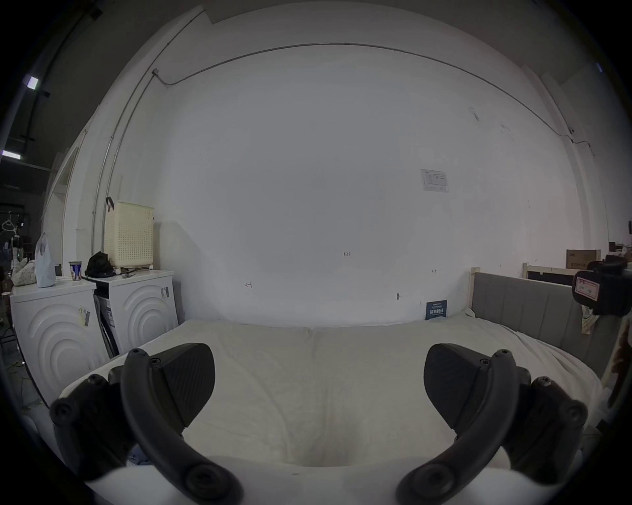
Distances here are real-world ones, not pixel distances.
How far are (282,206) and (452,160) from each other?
1.354 meters

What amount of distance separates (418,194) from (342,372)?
45.90 inches

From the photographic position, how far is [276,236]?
1182 millimetres

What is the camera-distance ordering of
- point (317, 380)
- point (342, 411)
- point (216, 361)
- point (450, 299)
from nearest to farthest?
point (342, 411), point (317, 380), point (216, 361), point (450, 299)

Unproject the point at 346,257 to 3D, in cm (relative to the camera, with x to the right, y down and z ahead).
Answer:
(18.7, 2.5, 115.6)

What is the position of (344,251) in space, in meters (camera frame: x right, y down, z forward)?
(0.177, -0.012, 1.157)

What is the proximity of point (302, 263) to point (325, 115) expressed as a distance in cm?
109.8

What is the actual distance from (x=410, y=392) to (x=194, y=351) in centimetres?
68.1

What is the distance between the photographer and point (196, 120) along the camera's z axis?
1218mm

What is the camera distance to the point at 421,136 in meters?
1.112

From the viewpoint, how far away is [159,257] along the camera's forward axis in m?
1.250

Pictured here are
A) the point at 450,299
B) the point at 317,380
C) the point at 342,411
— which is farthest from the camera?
the point at 450,299

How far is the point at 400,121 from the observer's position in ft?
3.671

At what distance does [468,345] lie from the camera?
0.635 m

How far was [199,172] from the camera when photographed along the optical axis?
1.218 metres

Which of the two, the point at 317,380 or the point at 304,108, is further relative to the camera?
the point at 304,108

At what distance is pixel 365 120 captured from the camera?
113.4cm

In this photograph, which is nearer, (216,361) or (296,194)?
(216,361)

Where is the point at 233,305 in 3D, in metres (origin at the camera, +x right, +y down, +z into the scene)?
(-0.577, 0.365, 1.200)

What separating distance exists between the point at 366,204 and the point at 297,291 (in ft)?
2.316

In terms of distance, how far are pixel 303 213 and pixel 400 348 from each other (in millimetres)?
950

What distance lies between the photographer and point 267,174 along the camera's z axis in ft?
3.878
